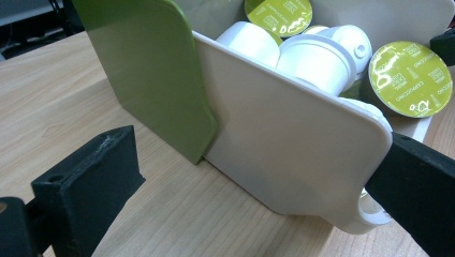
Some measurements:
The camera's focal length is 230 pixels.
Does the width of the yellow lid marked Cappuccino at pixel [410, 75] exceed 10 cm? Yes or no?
no
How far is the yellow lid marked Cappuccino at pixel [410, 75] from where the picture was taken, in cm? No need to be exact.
15
